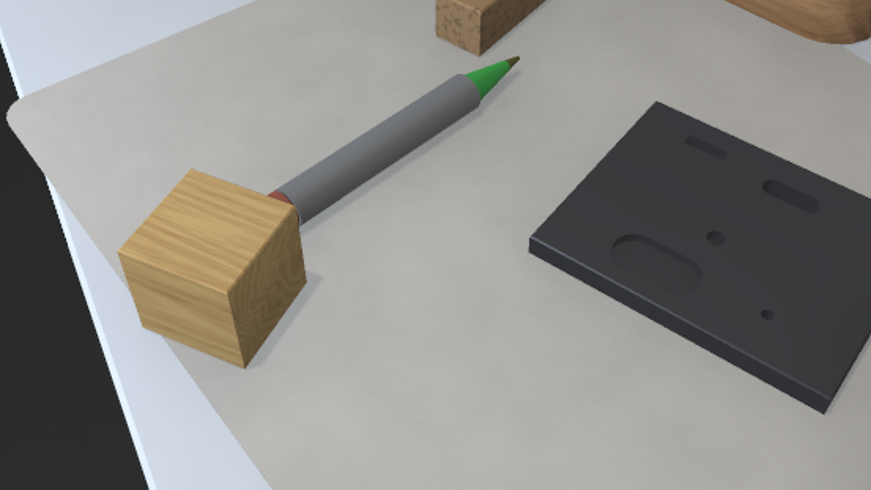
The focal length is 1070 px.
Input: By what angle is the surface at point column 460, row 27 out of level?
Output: 90 degrees
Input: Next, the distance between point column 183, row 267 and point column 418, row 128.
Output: 0.11 m
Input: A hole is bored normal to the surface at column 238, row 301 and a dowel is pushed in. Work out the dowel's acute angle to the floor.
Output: 0 degrees
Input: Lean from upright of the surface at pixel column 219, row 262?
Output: 90 degrees
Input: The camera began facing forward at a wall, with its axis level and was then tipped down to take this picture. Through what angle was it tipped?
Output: 49 degrees
